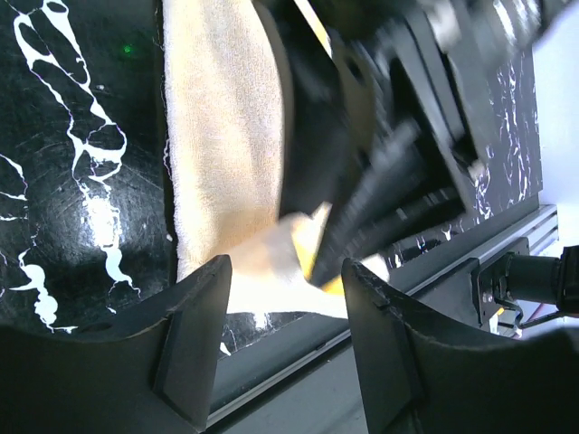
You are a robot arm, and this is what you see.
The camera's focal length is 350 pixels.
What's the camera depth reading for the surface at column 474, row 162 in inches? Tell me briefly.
5.4 inches, roughly.
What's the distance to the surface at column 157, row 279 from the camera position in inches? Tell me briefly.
The depth is 7.6 inches.
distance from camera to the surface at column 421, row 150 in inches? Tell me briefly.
I'd say 5.0 inches.
